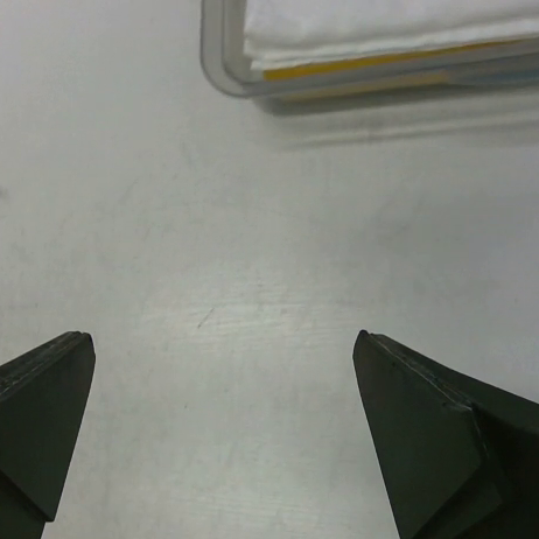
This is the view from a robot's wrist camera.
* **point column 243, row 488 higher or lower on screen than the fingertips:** lower
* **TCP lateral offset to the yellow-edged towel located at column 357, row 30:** 100mm to the right
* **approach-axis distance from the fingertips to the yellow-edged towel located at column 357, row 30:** 267mm
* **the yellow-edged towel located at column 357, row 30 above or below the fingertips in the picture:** above
